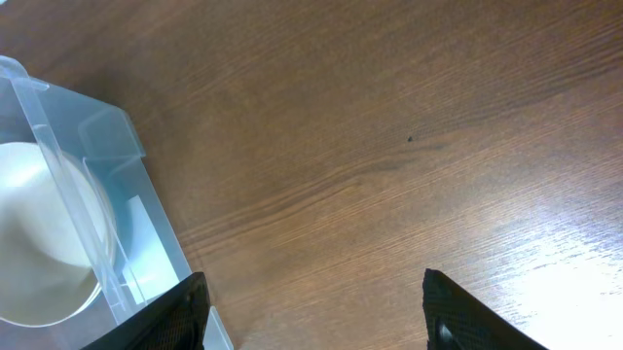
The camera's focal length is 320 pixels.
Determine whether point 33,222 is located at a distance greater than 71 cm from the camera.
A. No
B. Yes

A

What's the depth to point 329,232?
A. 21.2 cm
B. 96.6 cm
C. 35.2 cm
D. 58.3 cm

C

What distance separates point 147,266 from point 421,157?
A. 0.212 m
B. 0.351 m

B

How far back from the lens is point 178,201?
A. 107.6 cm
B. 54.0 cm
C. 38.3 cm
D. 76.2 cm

C

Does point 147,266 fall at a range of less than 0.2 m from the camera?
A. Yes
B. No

B

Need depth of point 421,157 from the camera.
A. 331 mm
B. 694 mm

A

